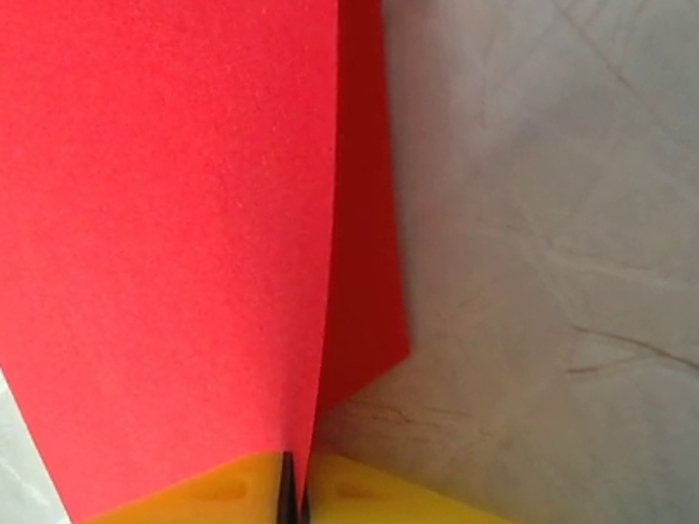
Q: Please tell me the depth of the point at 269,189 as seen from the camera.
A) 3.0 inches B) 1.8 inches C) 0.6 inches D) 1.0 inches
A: A)
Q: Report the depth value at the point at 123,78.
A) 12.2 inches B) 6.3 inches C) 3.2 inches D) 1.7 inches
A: C)
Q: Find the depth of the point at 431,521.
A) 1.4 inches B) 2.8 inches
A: B)
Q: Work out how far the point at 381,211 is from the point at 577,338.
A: 0.9 inches
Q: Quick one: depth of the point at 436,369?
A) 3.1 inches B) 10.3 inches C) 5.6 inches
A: A)
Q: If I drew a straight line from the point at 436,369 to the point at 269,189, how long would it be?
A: 1.1 inches
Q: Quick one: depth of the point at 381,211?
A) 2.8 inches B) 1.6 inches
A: A)
